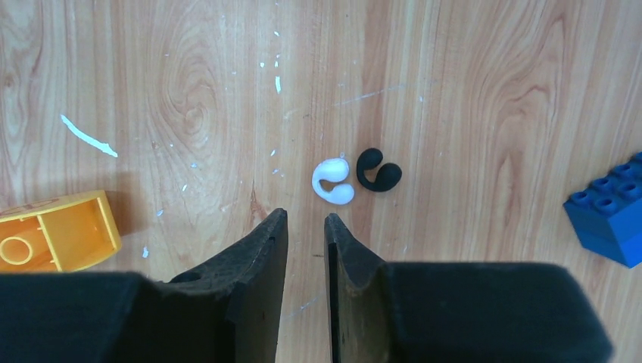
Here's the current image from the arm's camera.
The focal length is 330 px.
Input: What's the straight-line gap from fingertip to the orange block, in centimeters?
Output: I'd put it at 11.1 cm.
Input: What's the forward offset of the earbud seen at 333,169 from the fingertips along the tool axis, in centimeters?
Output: That'd be 3.8 cm.
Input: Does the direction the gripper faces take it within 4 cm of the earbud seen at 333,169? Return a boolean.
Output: true
